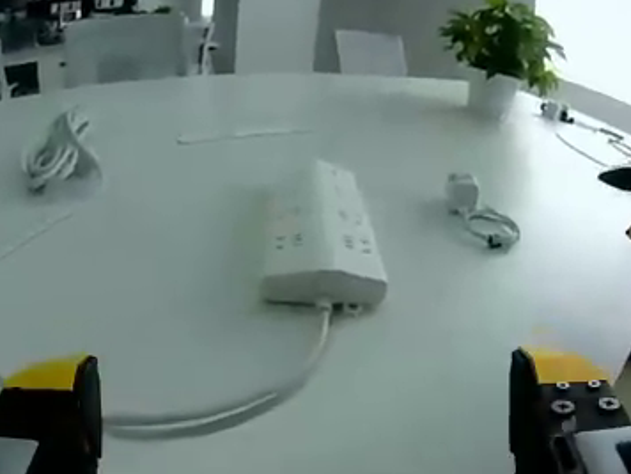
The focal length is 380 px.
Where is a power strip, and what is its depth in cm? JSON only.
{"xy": [321, 247], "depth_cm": 27.6}
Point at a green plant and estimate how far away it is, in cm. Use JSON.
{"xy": [502, 38], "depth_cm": 80.2}
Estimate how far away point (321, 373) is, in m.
0.209
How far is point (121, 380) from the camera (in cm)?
18.4
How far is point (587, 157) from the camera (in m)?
0.718
